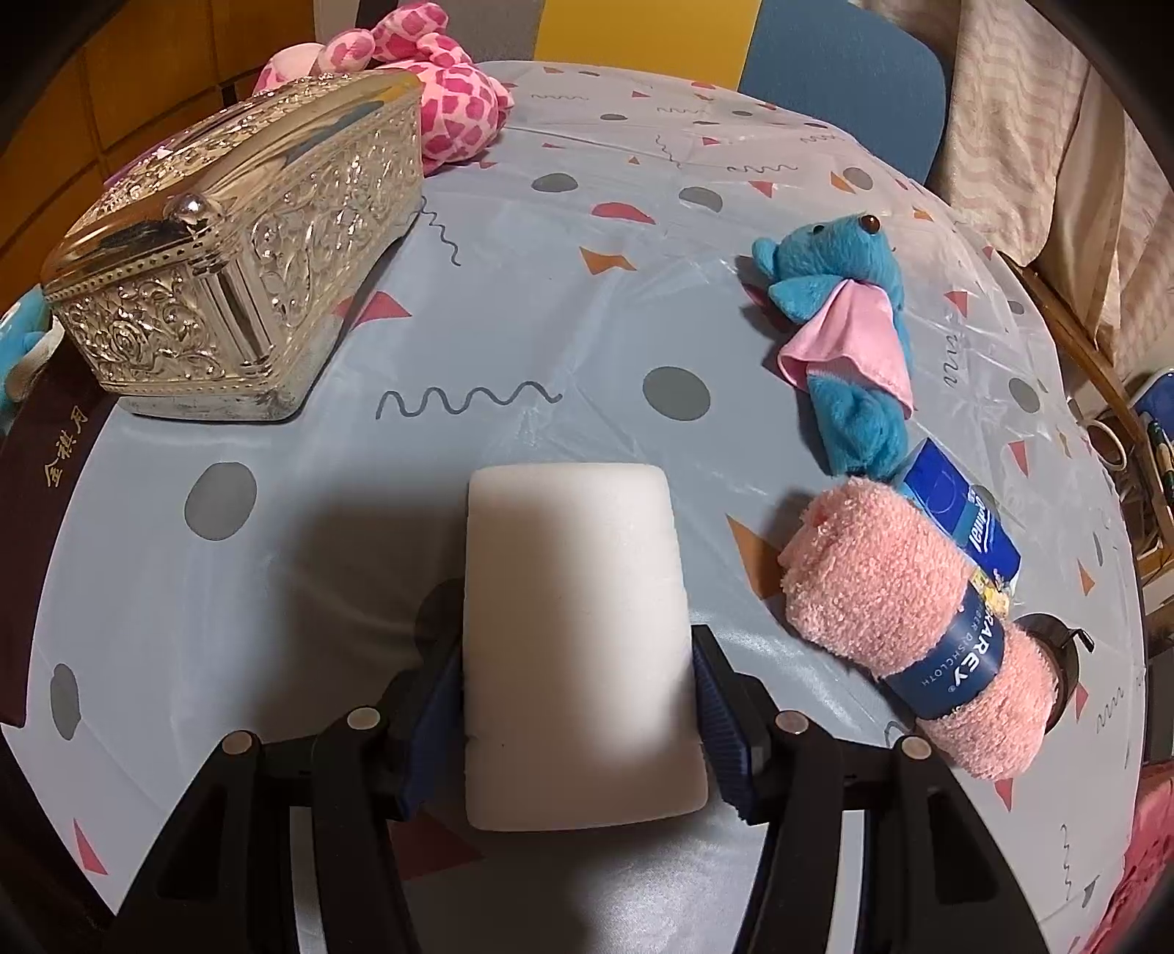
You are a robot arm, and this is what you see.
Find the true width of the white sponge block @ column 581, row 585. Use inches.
~2.1 in
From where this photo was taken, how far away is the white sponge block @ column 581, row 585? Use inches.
~4.0 in
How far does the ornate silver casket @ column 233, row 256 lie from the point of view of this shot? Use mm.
~77 mm
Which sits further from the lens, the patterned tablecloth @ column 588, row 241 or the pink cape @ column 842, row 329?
The patterned tablecloth
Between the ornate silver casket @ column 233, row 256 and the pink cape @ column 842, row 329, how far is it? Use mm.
~213 mm
